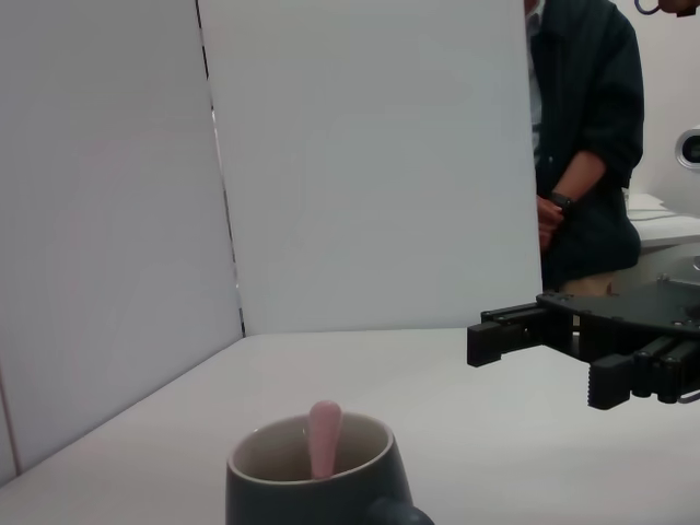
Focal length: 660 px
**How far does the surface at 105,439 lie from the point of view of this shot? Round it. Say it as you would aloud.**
Sixty-one centimetres.

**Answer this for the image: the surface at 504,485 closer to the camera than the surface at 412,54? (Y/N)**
Y.

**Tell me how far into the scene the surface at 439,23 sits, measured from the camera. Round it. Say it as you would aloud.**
Seventy-three centimetres.

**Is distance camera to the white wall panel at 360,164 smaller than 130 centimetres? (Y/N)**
Y.

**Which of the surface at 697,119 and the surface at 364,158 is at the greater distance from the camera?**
The surface at 697,119.

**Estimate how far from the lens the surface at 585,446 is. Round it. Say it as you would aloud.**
Forty-seven centimetres.

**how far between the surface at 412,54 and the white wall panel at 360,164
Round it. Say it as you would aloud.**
Fourteen centimetres.

